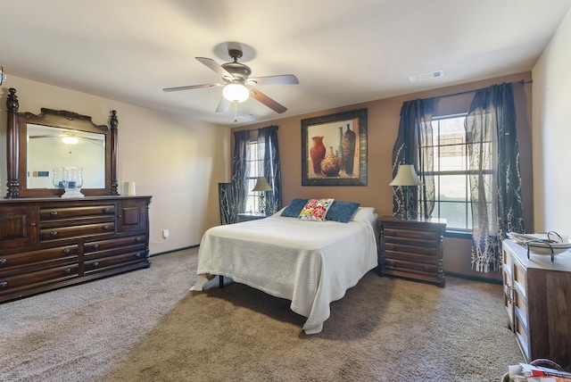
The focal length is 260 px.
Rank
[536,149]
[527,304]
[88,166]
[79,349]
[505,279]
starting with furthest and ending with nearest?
[88,166] → [536,149] → [505,279] → [79,349] → [527,304]

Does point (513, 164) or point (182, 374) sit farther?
point (513, 164)

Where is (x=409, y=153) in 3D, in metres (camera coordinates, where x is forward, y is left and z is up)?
(3.46, -1.67, 0.51)

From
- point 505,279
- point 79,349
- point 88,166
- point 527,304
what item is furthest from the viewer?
point 88,166

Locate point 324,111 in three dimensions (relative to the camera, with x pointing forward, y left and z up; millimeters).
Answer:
(4293, -650, 1338)

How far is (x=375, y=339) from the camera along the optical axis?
1.92 m

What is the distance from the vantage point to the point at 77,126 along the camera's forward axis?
3.43 m

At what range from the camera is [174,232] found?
15.1 ft

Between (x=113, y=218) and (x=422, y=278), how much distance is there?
3.95 m

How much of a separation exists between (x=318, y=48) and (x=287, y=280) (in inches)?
82.7

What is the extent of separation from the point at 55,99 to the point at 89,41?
1623mm

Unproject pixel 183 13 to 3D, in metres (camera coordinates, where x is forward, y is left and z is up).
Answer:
(1.85, 0.74, 1.28)

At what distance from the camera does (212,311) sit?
93.2 inches

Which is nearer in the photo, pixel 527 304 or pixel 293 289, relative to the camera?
pixel 527 304

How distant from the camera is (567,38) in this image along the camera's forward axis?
1887 mm

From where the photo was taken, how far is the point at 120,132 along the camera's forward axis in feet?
12.7

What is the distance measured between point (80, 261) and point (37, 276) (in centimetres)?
40

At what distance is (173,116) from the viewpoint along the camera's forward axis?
4543mm

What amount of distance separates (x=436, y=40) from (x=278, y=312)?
279 cm

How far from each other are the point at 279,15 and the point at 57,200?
3.07 metres

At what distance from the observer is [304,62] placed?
2.61 metres

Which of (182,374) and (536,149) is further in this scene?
(536,149)

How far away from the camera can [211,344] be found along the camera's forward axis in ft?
6.13
